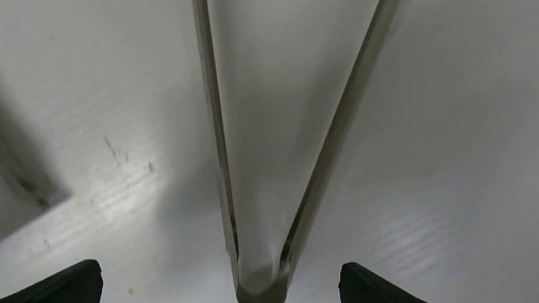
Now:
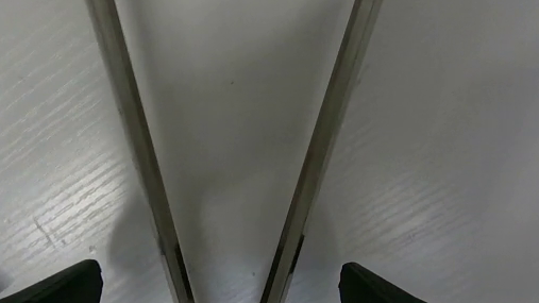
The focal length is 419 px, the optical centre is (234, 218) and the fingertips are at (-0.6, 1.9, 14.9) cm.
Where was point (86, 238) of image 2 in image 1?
[147, 156]
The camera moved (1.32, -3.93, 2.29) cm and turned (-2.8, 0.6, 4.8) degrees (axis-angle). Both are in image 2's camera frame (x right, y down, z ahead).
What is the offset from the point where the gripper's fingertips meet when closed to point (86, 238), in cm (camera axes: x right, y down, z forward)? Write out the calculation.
In image 1: (147, 156)
Lens distortion: small
With the camera's turn undone = (147, 156) rotated by (2.8, -0.6, -4.8) degrees = (136, 143)
Shift in y = 143 - 238 = -95 px
Pixels from centre = 143 - 218 = -75 px
Depth = (focal length · move down - pixels from centre · move ahead) / shift = (419 · (-3.93) - (-75) · 2.29) / (-95) = (-1646.67 - (-171.75)) / (-95) = -1474.92 / (-95) = 15.5 cm
Right of the camera = (x - centre x) · depth / focal length = (86 - 234) · 15.5 / 419 = -5.5 cm
Down from the camera = (y - centre y) · depth / focal length = (238 - 218) · 15.5 / 419 = 0.7 cm
Offset = (right, down, depth) - fingertips = (-5.5, 0.7, 15.5) - (-0.6, 1.9, 14.9) = (-4.9, -1.2, 0.6) cm
Would closing now pinch that exact spot? maybe
